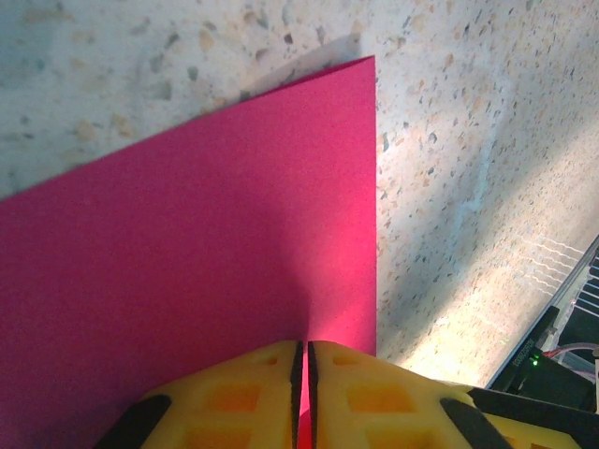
Kindly provide the distance between the speckled desk near (469, 140) and the sheet near (186, 262).

9.8 centimetres

Guess how far the speckled desk near (469, 140) is from the lens.

11.5 centimetres

How far apart are pixel (264, 314) and pixel (328, 76) in real space, point to point?

4.8 centimetres

As seen in the photo, which lies farther from the camera: pixel (328, 76) or pixel (548, 230)?

pixel (548, 230)

